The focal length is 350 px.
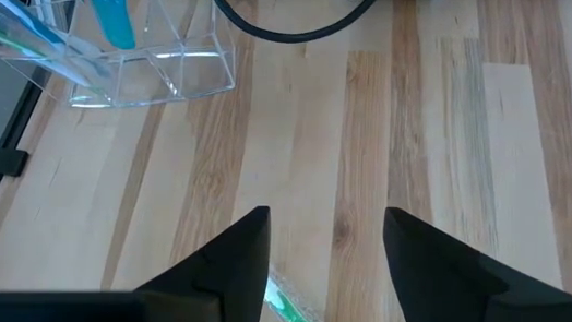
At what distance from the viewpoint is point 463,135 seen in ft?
1.029

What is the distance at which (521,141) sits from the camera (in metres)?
0.306

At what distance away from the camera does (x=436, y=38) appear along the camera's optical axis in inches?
14.06

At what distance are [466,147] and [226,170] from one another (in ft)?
0.706

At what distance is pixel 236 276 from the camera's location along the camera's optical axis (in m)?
0.067

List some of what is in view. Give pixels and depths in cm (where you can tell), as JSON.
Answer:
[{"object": "clear holder", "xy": [152, 67]}, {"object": "wrapper", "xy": [299, 318], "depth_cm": 26.3}]

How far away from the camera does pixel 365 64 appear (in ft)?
1.160

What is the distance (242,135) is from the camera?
1.102 ft

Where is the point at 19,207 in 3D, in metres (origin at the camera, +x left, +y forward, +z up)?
(0.247, 0.330, -0.043)

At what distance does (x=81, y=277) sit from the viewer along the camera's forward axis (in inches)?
11.76

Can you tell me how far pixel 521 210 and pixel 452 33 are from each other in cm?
18.7

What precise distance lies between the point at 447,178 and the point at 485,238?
0.056 meters

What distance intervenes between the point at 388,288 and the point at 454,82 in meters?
0.203

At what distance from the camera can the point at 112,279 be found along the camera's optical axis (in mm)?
296

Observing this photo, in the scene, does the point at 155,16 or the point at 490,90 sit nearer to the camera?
the point at 490,90

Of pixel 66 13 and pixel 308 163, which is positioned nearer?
pixel 308 163

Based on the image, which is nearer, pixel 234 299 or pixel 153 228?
pixel 234 299

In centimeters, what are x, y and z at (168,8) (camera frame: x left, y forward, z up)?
(13.5, 40.9, 17.6)
